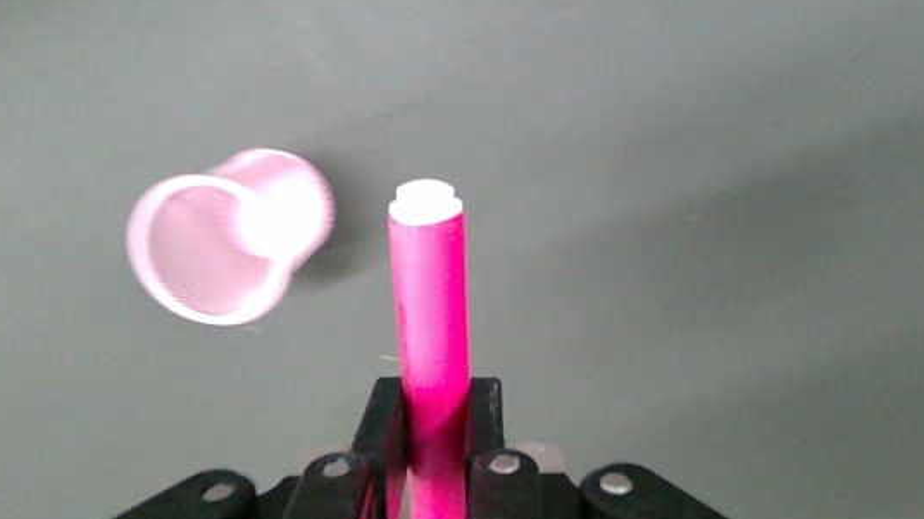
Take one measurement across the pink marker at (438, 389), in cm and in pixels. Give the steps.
True span ≈ 1.4 cm
Endpoints: (404, 391), (469, 388)
Apparent span = sqrt((469 - 404)^2 + (391 - 388)^2) = 65 px
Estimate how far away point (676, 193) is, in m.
0.441
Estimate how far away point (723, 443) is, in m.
0.483
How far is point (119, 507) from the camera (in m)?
0.543
